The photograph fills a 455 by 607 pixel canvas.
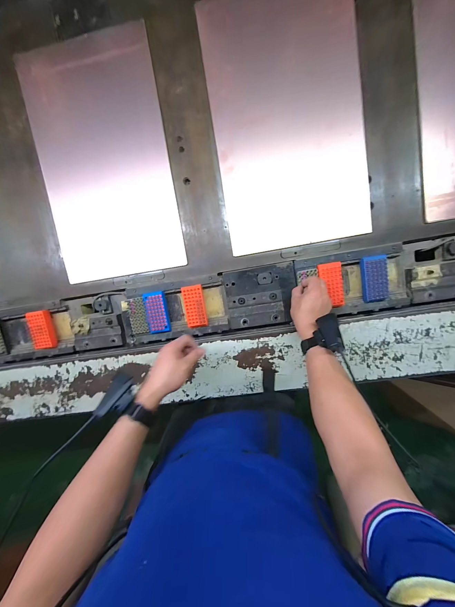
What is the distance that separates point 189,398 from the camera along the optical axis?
0.62m

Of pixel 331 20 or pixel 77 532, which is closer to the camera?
pixel 77 532

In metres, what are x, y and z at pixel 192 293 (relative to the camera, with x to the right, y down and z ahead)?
(-0.095, -0.028, 0.619)

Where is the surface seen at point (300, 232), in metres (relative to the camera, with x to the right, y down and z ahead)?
(0.188, -0.184, 0.588)

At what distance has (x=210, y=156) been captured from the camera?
0.58 meters

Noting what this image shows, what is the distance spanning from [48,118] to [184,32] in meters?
0.41

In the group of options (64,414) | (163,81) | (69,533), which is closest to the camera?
(69,533)

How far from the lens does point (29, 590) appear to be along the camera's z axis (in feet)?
0.79

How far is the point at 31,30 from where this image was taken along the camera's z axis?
572 millimetres

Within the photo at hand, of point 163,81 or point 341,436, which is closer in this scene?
point 341,436

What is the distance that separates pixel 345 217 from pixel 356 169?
0.372 feet

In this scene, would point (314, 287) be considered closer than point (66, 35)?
Yes

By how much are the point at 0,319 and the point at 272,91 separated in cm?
99.0

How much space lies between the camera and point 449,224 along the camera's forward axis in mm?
562

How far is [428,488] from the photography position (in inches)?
53.24

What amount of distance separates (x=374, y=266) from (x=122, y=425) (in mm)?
634

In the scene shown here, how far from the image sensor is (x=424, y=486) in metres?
1.35

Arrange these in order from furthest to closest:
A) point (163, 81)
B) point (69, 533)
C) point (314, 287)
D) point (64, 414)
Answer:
point (64, 414) > point (163, 81) > point (314, 287) > point (69, 533)

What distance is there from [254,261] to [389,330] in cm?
37.2

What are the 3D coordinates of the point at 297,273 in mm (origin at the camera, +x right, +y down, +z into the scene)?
(181, -79, 593)

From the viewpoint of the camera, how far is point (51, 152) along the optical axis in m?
0.61

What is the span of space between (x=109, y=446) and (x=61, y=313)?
0.51 metres

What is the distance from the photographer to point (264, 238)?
0.60 m
